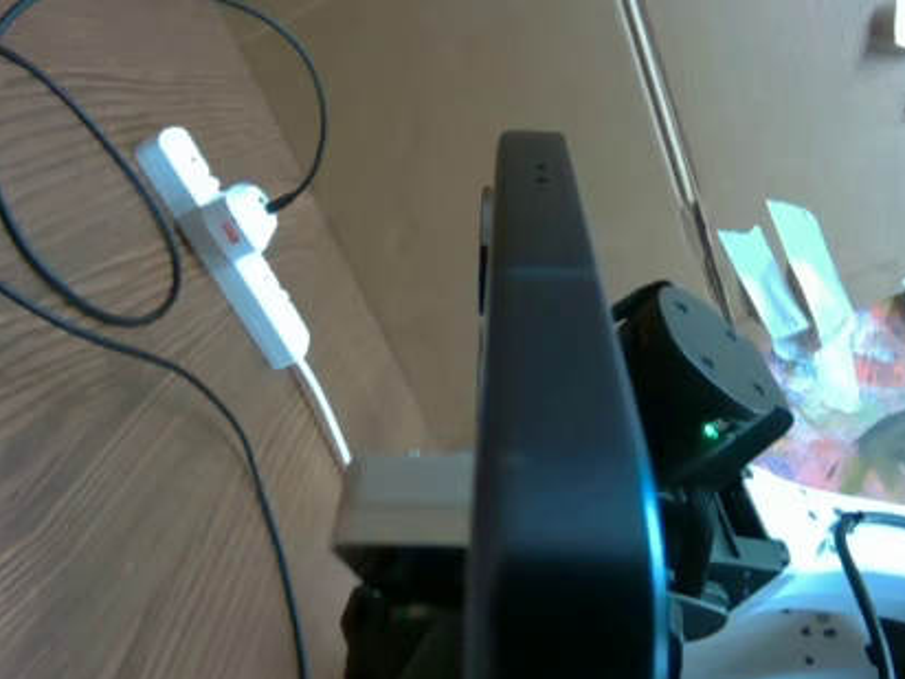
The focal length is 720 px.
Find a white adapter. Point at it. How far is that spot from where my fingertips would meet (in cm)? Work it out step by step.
Where the fingertips would meet: pixel (484, 649), depth ≈ 9.5 cm
White adapter: pixel (222, 218), depth ≈ 53.8 cm
Forward = object depth − fingertip depth = 53.8 − 9.5 = 44.3 cm
Right of the fingertips ≈ -20.3 cm
Down from the fingertips ≈ -16.9 cm
Total distance = √(forward² + right² + down²) = √(44.3² + (-20.3)² + (-16.9)²) = 51.6 cm
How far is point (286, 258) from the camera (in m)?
0.738
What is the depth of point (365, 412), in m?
0.793
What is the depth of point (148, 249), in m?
0.500
